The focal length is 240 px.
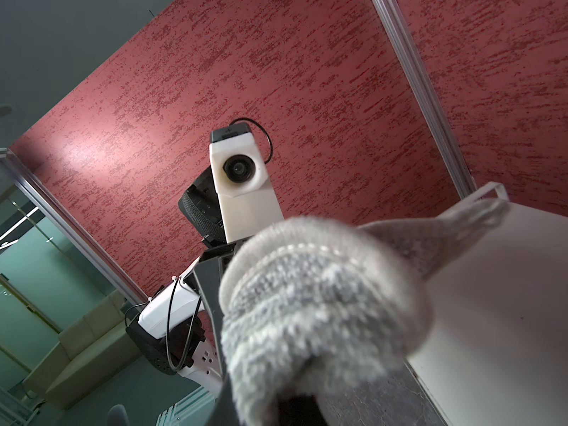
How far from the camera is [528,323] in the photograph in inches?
8.17

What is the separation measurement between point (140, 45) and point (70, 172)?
0.38 meters

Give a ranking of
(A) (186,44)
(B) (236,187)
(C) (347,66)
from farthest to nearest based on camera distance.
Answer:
(C) (347,66) → (A) (186,44) → (B) (236,187)

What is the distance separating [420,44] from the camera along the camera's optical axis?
0.64m

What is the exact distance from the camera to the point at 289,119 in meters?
0.68

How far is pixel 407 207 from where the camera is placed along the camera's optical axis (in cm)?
80.6

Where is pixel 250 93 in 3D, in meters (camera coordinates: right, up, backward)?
(-0.093, 0.304, -0.642)

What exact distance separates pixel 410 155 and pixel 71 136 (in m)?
0.97

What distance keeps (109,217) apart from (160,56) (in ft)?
1.45

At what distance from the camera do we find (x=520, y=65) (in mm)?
492

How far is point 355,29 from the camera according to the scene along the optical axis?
2.121 ft

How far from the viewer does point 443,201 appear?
822 millimetres

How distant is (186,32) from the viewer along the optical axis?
0.58 metres

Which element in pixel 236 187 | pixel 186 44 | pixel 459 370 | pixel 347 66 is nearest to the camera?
pixel 236 187

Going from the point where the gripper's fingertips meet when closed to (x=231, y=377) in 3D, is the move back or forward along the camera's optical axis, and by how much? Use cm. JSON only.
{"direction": "back", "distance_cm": 3.2}

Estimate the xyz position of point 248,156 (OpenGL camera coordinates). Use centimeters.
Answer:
(-2.5, 3.6, -16.0)

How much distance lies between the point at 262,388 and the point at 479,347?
23.2 cm

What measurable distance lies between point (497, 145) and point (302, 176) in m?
0.49

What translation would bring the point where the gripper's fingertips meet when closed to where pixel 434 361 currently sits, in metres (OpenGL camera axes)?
(0.137, -0.071, -0.126)

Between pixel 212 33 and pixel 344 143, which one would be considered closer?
pixel 212 33

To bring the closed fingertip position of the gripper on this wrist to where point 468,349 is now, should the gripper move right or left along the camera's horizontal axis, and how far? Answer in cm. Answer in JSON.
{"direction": "right", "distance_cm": 16.0}

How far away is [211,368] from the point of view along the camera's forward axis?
0.45 meters

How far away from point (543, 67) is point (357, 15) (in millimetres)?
401

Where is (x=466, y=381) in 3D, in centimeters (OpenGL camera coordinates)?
(13.9, -12.1, -20.0)

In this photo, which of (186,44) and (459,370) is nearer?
(459,370)

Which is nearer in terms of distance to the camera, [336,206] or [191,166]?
[191,166]

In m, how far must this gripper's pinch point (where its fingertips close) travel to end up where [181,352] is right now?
0.42
